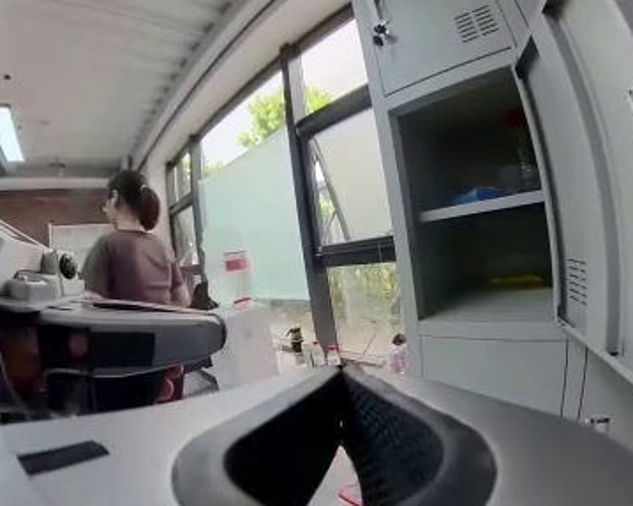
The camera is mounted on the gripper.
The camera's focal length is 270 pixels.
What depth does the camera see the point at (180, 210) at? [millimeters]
Around 3214 mm.
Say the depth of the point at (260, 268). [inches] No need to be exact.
Around 84 in.
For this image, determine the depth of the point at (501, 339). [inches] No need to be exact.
Estimated at 15 in.
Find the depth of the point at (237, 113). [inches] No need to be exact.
Its depth is about 88 in.
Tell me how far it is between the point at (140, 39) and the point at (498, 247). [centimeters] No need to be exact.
About 267 cm, straight-line.
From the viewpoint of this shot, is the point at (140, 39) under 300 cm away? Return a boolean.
true
